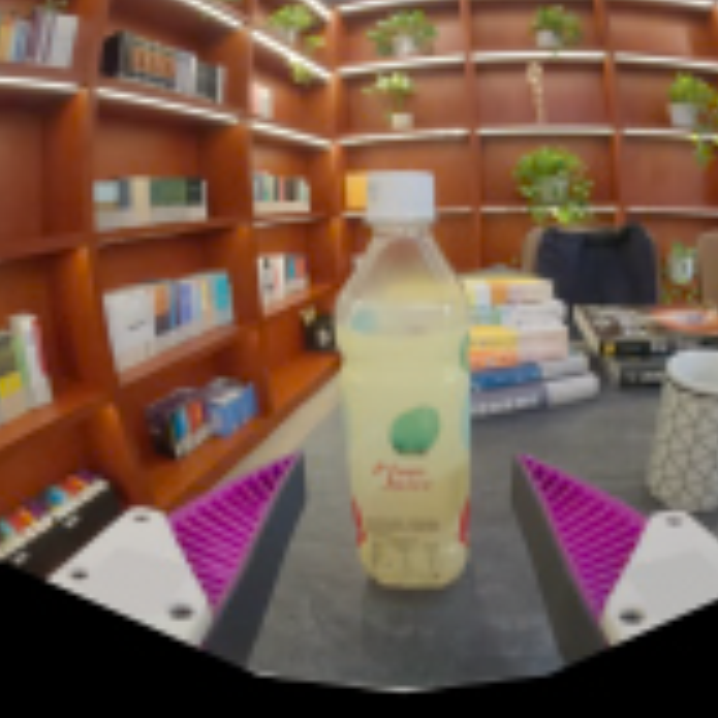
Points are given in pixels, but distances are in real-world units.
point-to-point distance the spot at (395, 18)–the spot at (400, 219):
8.5 ft
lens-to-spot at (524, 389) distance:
1.4 ft
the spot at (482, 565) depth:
0.8 ft
